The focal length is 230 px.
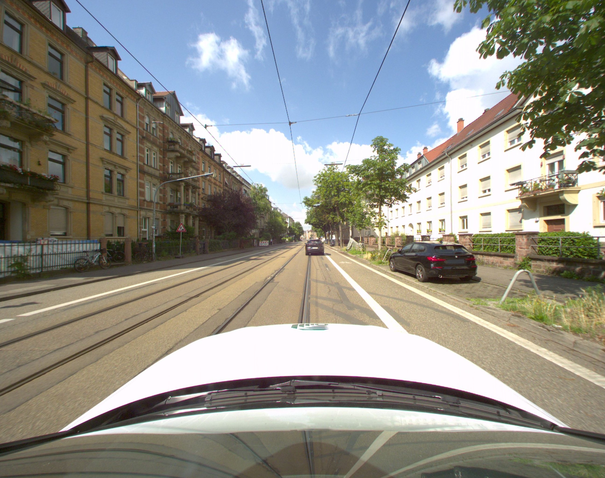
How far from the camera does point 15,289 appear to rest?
7.29 metres

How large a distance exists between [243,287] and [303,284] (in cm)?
193

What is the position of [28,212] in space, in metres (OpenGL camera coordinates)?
(-17.04, 1.52, -13.85)

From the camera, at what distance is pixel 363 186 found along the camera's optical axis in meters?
17.4

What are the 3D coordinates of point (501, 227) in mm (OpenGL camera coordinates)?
(15165, 768, -17634)

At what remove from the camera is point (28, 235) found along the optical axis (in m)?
13.8

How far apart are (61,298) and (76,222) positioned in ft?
48.7

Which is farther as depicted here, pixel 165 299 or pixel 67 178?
pixel 67 178

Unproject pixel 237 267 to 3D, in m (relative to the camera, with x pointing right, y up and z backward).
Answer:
(-3.82, -1.64, -12.49)

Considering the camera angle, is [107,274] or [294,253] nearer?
[107,274]

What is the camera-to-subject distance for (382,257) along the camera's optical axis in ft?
50.9

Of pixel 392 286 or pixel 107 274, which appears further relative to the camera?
pixel 107 274

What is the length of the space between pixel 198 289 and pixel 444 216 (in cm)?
2633

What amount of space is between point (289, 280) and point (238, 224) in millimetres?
25206

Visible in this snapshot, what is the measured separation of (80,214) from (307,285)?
1964 cm

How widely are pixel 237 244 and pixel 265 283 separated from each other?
91.3 ft

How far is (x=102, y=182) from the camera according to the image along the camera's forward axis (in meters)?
18.5

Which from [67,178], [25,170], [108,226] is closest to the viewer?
[25,170]

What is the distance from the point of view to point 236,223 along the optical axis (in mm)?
31288

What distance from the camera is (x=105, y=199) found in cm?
1878

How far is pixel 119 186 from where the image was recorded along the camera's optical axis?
68.5ft

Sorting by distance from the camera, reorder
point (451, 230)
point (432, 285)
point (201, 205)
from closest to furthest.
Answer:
1. point (432, 285)
2. point (451, 230)
3. point (201, 205)

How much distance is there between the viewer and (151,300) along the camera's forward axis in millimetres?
5808
